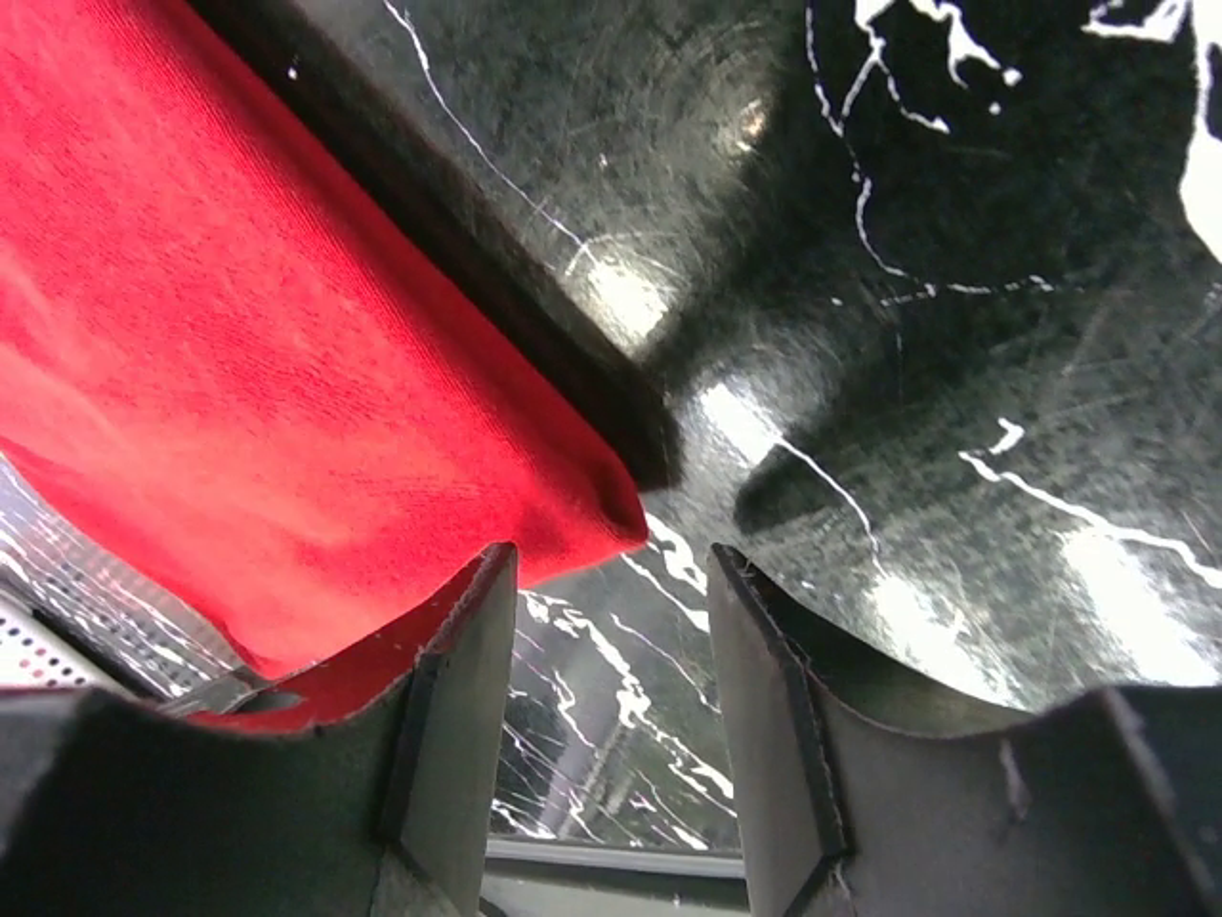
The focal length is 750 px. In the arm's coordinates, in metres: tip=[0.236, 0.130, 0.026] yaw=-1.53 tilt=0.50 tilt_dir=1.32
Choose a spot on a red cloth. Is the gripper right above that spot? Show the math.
Red cloth: at (256, 396)
Going straight down, the gripper lands at: (619, 550)
Gap right in the image ≈ -0.087 m
Gap up in the image ≈ 0.015 m
Image right, in the arm's axes = (cos(yaw), sin(yaw)) = (cos(-1.53), sin(-1.53)) = (0.041, -0.999)
Image up, in the arm's axes = (-sin(yaw), cos(yaw)) = (0.999, 0.041)
Move = gap right * image right + gap up * image up = -0.087 * (0.041, -0.999) + 0.015 * (0.999, 0.041) = (0.011, 0.088) m
New position = tip + move = (0.236, 0.130) + (0.011, 0.088) = (0.247, 0.218) m
Length of the move = sqrt(0.011^2 + 0.088^2) = 0.089 m
Lined up (within 0.02 m)? 0.089 >= 0.02, so no
